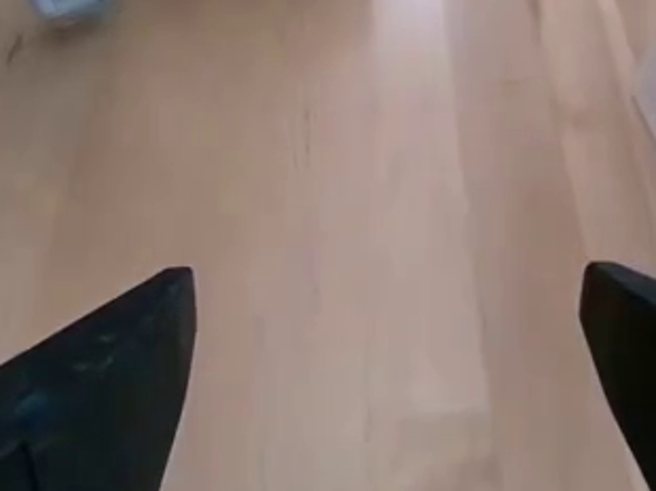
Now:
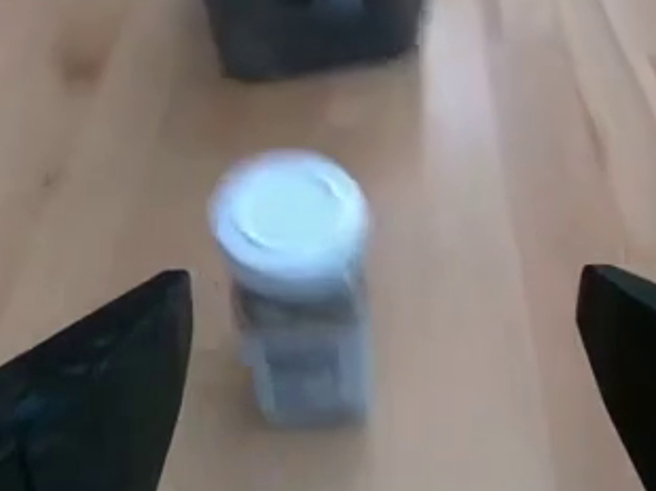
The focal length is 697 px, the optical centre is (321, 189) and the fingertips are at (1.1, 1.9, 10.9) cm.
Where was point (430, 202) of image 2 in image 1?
[379, 72]
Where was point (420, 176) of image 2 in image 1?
[369, 51]
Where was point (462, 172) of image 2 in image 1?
[408, 43]
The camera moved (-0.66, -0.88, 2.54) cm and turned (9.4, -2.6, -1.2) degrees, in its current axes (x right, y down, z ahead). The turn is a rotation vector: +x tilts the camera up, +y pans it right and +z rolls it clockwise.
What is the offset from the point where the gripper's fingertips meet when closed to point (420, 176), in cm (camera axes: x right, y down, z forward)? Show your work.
Match in image 1: (369, 51)
Lens distortion: small
Corrected for the turn = (369, 51) rotated by (-9.4, 2.6, 1.2) degrees = (401, 168)
Parallax in x = 401 - 420 = -19 px
Pixels from centre = 401 - 321 = 80 px
Depth = (focal length * move right - pixels from centre * move ahead) / parallax = (697 * (-0.66) - 80 * 2.54) / (-19) = (-460.02 - 203.2) / (-19) = -663.22 / (-19) = 34.9 cm
Right of the camera = (x - centre x) * depth / focal length = (420 - 321) * 34.9 / 697 = 5.0 cm
Down from the camera = (y - centre y) * depth / focal length = (176 - 189) * 34.9 / 697 = -0.7 cm
From the fingertips = (right, down, depth) - fingertips = (5.0, -0.7, 34.9) - (1.1, 1.9, 10.9) = (3.9, -2.6, 24.0) cm
Is that point where the fingertips would close? no
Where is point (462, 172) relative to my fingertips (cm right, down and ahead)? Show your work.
Match in image 1: (408, 43)
Lens distortion: small
Corrected for the turn = (408, 43) rotated by (-9.4, 2.6, 1.2) degrees = (440, 161)
Parallax in x = 440 - 462 = -22 px
Pixels from centre = 440 - 321 = 119 px
Depth = (focal length * move right - pixels from centre * move ahead) / parallax = (697 * (-0.66) - 119 * 2.54) / (-22) = (-460.02 - 302.26) / (-22) = -762.28 / (-22) = 34.6 cm
Right of the camera = (x - centre x) * depth / focal length = (462 - 321) * 34.6 / 697 = 7.0 cm
Down from the camera = (y - centre y) * depth / focal length = (172 - 189) * 34.6 / 697 = -0.8 cm
From the fingertips = (right, down, depth) - fingertips = (7.0, -0.8, 34.6) - (1.1, 1.9, 10.9) = (5.9, -2.7, 23.7) cm
Is that point where the fingertips would close? no
